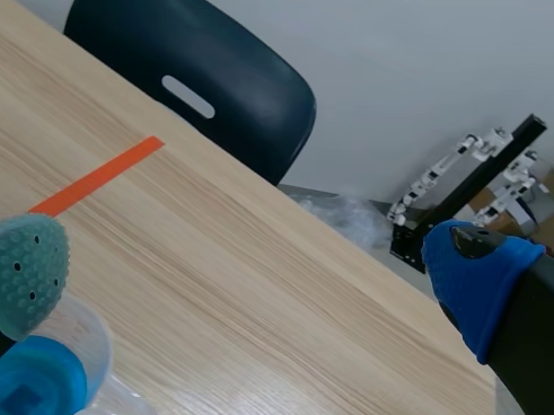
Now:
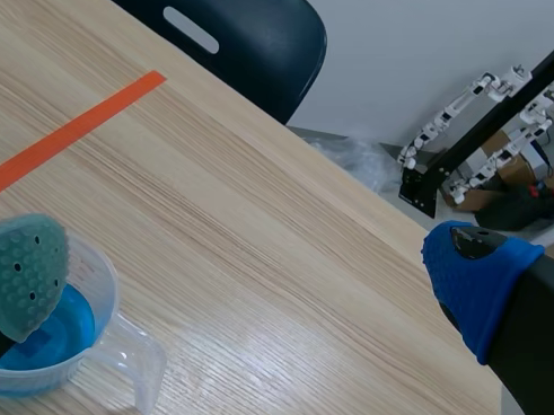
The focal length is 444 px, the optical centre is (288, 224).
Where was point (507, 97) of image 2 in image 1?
[490, 157]
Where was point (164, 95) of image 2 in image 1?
[162, 159]
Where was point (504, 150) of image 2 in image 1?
[491, 207]
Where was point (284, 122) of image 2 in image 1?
[276, 183]
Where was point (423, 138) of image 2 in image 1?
[412, 195]
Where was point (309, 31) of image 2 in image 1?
[300, 98]
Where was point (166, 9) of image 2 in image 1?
[165, 78]
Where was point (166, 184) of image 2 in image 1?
[161, 244]
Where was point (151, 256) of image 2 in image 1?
[145, 316]
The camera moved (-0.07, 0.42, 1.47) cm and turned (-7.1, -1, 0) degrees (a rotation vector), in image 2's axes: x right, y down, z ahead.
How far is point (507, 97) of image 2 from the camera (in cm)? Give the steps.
Match in image 1: (490, 157)
Lens distortion: small
Corrected for the turn = (490, 157) rotated by (7.1, 1, 0) degrees = (505, 99)
Shift in x = 505 - 507 = -2 px, too small to triangulate
Depth ≈ 158.4 cm
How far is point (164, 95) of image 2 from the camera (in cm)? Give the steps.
Match in image 1: (162, 159)
Lens distortion: small
Corrected for the turn = (162, 159) rotated by (7.1, 1, 0) degrees = (167, 102)
Shift in y = 102 - 95 = 7 px, too small to triangulate
Depth ≈ 50.3 cm
